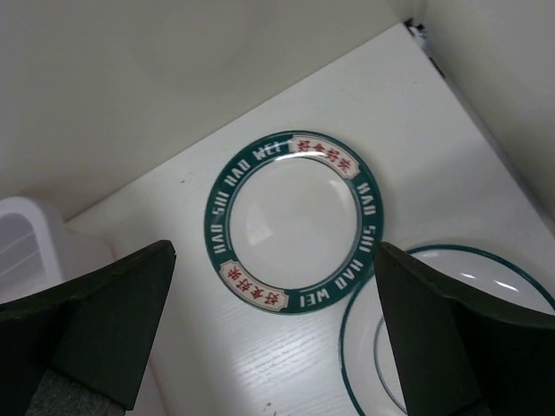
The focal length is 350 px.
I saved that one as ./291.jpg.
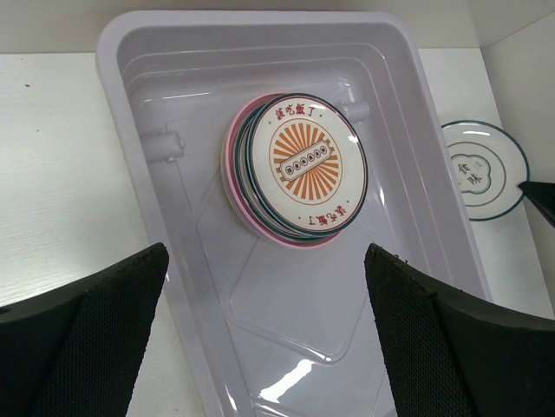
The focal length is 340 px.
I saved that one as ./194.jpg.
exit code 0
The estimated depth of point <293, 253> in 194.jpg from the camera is 17.7 in.
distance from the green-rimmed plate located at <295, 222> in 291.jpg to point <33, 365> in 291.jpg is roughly 11.3 in
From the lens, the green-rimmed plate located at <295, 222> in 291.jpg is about 13.8 in away.
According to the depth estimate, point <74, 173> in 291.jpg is 14.4 in from the camera.
